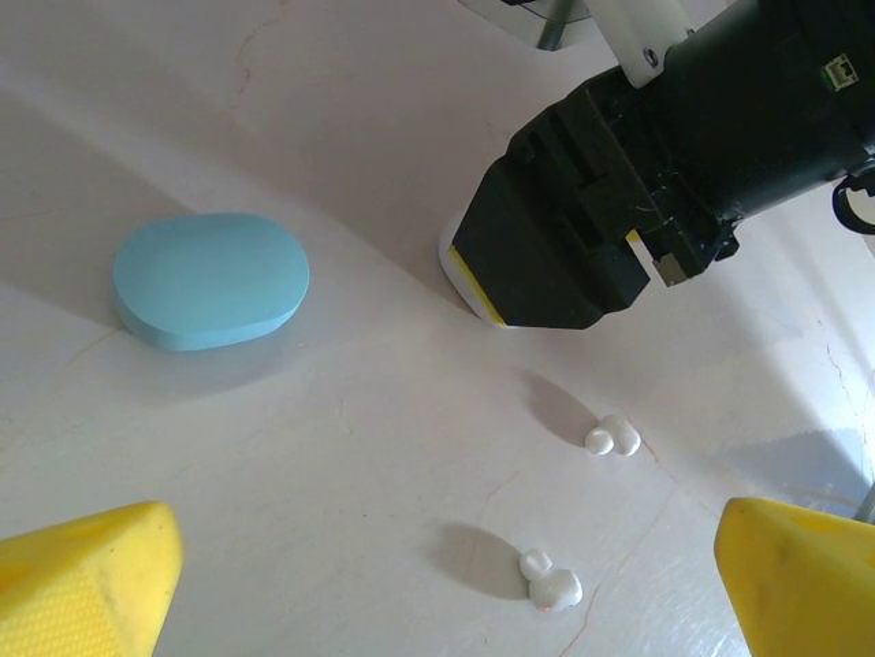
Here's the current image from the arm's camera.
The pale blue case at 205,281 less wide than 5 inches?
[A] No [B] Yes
[B] Yes
